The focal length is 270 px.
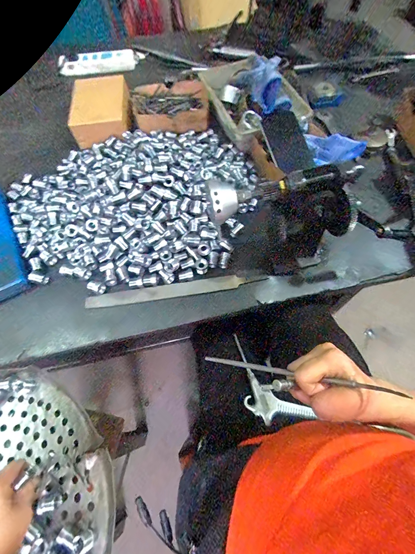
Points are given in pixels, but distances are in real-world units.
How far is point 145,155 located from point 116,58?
0.48 metres

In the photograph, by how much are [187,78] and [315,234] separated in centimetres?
58.6

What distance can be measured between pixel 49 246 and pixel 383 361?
3.983ft

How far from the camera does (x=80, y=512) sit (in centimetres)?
34.6

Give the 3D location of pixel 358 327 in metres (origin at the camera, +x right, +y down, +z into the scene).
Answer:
(0.600, 0.202, 1.055)

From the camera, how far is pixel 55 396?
1.366ft

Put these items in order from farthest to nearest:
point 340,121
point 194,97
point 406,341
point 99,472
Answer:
point 406,341 > point 340,121 > point 194,97 > point 99,472

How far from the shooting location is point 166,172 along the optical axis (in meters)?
0.49

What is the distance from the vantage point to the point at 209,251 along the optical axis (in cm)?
45.3

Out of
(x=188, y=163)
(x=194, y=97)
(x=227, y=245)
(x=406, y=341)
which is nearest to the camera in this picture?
(x=227, y=245)

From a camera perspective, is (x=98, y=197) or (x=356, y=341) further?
(x=356, y=341)

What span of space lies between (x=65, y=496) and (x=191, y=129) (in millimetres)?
702

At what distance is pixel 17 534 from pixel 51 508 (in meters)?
0.07

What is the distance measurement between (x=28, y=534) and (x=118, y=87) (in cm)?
82.2

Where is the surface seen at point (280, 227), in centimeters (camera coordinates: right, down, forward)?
(12.0, -8.2, 43.8)

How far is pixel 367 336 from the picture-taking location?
105.3 centimetres

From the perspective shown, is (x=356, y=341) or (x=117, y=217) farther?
(x=356, y=341)

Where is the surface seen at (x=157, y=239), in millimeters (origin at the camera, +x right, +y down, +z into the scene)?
(-87, -64, 456)

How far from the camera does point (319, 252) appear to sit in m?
0.45

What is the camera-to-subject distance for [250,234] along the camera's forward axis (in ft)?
1.50

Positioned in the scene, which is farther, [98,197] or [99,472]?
[98,197]

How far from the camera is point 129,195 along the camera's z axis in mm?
455

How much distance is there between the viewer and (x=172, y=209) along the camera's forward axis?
46.3cm
